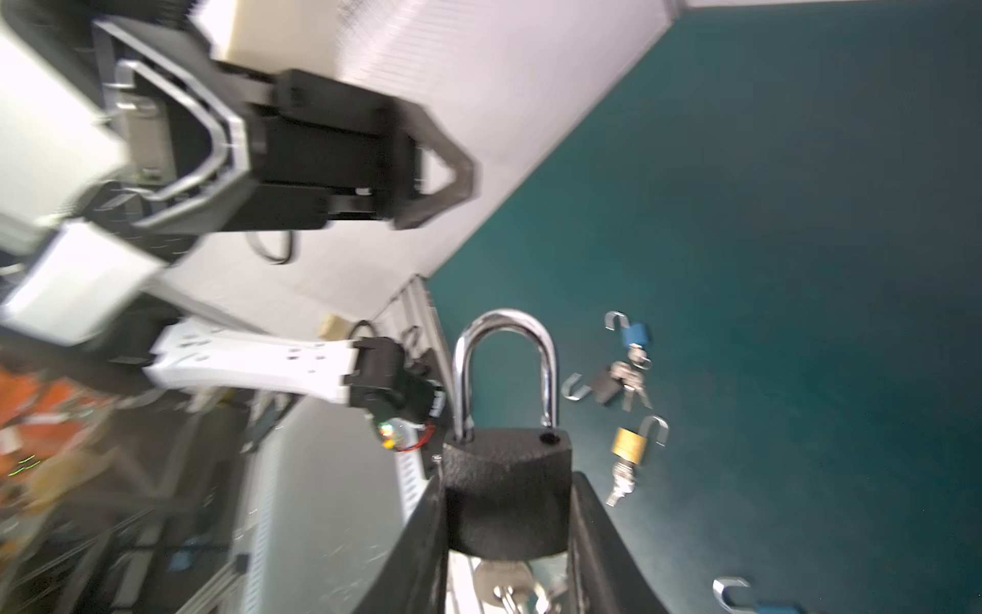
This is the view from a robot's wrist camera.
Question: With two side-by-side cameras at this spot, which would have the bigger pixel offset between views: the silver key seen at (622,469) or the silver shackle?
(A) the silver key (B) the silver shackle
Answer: B

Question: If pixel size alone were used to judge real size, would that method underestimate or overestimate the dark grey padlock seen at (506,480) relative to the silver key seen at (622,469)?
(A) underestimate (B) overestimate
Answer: B

